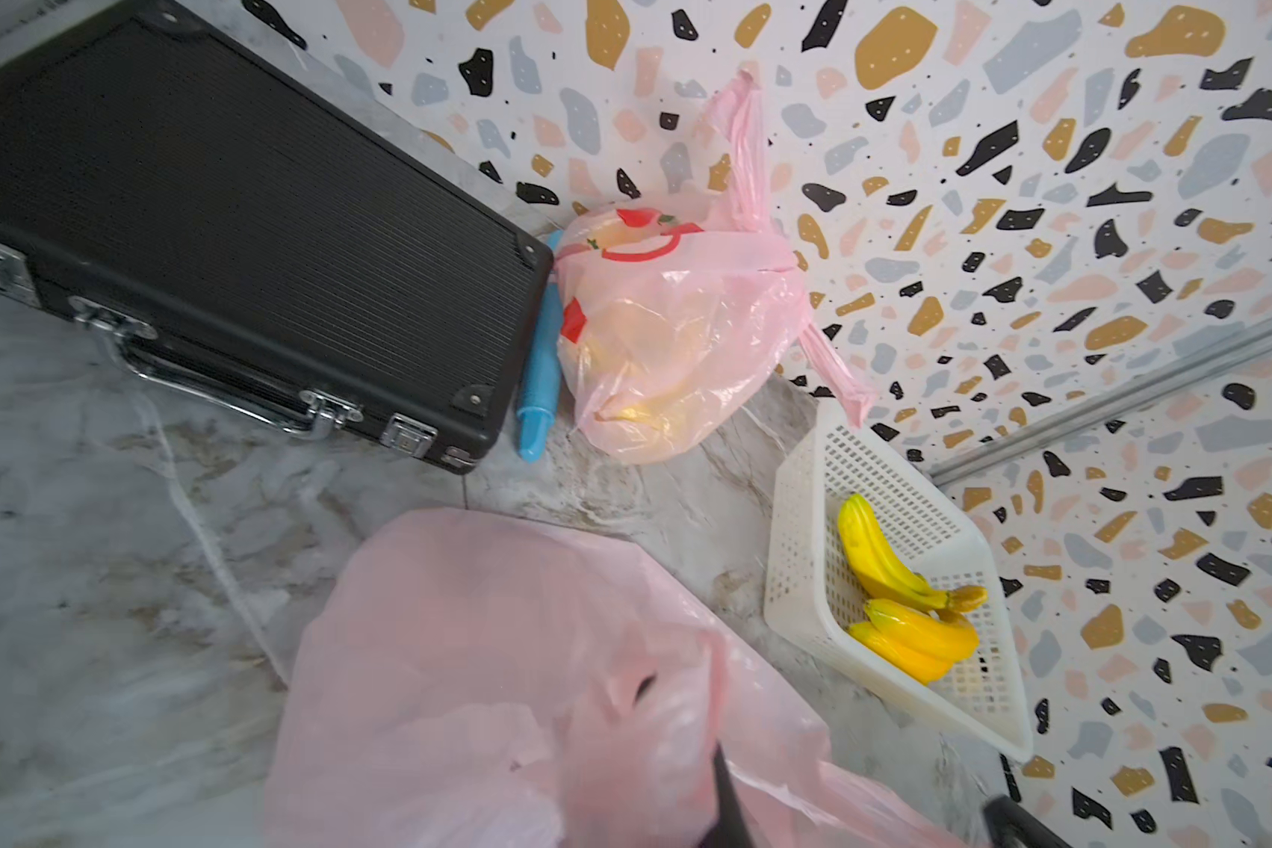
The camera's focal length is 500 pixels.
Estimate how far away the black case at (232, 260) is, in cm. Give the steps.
Actual size ≈ 21.2 cm
Endpoints: (154, 379), (333, 107)
Apparent size = √((333 − 154)² + (379 − 107)²) = 326 px
Depth = focal length × actual size / apparent size = 500 × 21.2 / 326 = 32.5 cm
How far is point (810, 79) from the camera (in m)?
0.460
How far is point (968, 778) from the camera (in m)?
0.610
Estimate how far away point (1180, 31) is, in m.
0.422
